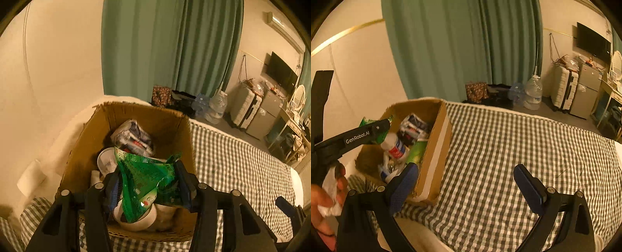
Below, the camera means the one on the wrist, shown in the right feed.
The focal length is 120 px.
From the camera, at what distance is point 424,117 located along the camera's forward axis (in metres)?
0.393

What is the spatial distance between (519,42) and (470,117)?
1.682 metres

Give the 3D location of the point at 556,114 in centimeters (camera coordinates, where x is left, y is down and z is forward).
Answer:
(-120.3, -20.6, 125.2)

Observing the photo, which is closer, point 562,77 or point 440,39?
point 440,39

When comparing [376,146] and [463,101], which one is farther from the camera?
[463,101]

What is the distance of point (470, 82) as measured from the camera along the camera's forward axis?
1.527 meters

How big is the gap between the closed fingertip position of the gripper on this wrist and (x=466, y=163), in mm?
219

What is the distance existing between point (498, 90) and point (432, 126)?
159.4cm

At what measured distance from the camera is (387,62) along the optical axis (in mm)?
435

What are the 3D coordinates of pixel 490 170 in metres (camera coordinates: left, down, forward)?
(-0.066, 0.111, 0.311)

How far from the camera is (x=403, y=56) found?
23.43 inches

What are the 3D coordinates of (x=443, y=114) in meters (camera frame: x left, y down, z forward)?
(0.061, -0.040, 0.311)

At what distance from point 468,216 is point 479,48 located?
1837mm

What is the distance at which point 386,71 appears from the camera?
0.450 meters

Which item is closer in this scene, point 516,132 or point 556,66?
point 516,132

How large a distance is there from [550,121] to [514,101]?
1147 millimetres

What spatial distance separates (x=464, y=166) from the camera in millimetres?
333

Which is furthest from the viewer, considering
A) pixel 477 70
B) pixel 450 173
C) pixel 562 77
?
pixel 477 70

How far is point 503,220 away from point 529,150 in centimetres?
22.2

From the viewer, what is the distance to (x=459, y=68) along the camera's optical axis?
1150mm

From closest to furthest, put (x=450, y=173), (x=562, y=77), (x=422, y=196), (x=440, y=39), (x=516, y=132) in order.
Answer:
(x=422, y=196)
(x=450, y=173)
(x=516, y=132)
(x=440, y=39)
(x=562, y=77)

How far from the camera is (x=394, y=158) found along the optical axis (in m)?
0.293

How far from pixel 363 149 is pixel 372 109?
0.989ft

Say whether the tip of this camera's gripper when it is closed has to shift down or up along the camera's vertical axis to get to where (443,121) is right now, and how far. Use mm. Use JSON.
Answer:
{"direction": "up", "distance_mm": 58}

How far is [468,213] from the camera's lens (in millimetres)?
238

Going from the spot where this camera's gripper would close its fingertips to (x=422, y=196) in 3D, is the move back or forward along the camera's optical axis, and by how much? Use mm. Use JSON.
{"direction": "forward", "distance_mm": 53}

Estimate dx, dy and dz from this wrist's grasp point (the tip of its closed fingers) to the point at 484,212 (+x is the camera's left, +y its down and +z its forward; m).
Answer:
(-0.044, 0.162, 0.105)
